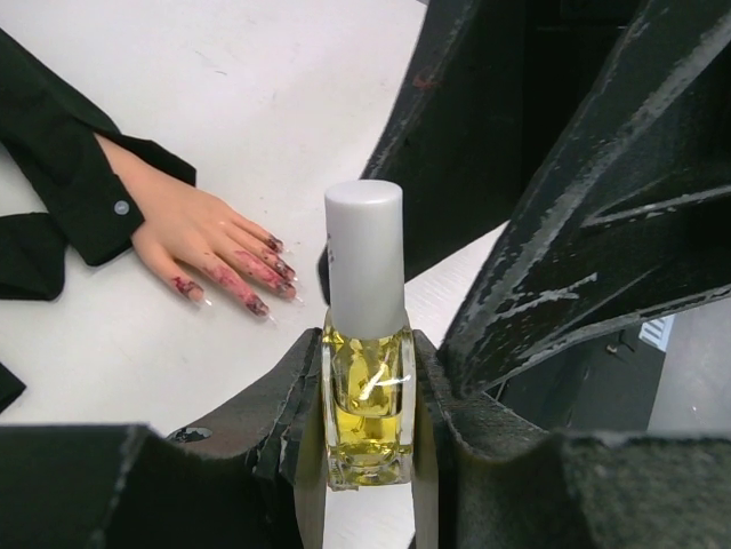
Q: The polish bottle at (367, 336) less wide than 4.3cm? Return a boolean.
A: true
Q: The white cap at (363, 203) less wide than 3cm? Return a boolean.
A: true
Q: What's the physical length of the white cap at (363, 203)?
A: approximately 3.4cm
